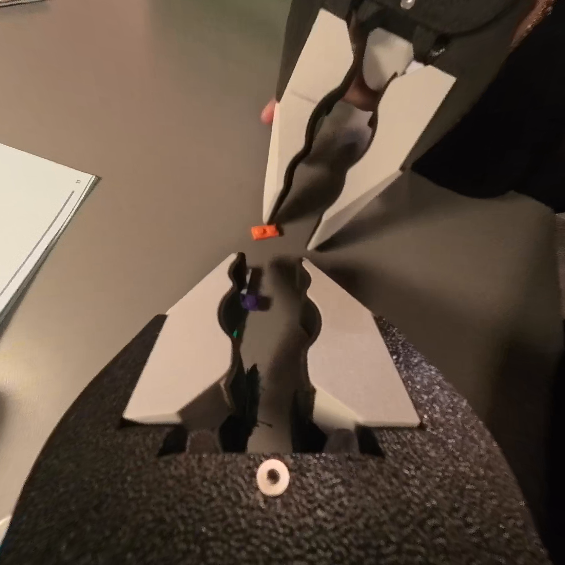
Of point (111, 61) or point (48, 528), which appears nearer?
point (48, 528)

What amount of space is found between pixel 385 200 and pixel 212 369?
0.186 m

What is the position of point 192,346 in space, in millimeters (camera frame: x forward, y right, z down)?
(80, -27, 19)

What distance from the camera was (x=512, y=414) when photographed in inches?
6.79

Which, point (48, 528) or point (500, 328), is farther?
point (500, 328)

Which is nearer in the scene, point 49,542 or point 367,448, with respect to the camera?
point 49,542

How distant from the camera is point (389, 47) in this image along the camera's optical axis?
0.142 m

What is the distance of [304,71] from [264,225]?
82 mm

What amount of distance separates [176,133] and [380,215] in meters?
0.156

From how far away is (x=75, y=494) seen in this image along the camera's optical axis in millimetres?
48

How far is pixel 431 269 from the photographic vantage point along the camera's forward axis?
19.6cm

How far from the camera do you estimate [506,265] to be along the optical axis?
21.1 cm

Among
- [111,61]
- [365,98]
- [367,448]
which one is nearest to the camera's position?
[367,448]

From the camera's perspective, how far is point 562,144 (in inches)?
8.44

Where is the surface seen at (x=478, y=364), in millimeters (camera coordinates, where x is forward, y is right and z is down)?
(179, 124, 52)

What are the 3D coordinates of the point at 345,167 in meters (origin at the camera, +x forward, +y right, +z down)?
(0.211, 0.046, -0.087)

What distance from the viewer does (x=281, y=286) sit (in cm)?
17.0

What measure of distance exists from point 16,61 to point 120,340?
211 mm

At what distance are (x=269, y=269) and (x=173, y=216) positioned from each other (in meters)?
0.069

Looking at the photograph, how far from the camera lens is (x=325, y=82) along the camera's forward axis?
136 millimetres

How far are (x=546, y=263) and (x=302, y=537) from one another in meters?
0.271

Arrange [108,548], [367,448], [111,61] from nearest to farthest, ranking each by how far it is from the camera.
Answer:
[108,548], [367,448], [111,61]

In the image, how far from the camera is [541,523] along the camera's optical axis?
0.507ft
